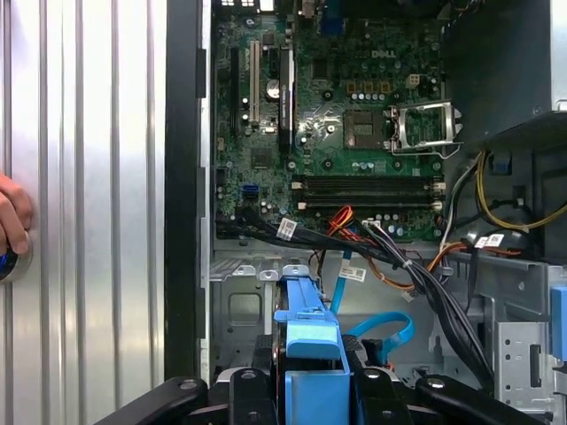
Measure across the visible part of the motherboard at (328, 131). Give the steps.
Physical size: about 21.1 cm
Endpoints: (328, 219), (330, 22)
Size in pixels = sqrt((330 - 328)^2 + (219 - 22)^2) = 197 px
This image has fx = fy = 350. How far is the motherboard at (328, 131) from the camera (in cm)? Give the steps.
Distance = focal length * physical size / size in pixels = 350 * 21.1 / 197 = 37.5 cm
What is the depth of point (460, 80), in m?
0.355
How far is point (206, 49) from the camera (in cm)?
22.3
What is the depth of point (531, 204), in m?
0.387
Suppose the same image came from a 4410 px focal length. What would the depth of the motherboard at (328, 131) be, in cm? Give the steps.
Distance = focal length * physical size / size in pixels = 4410 * 21.1 / 197 = 472.3 cm
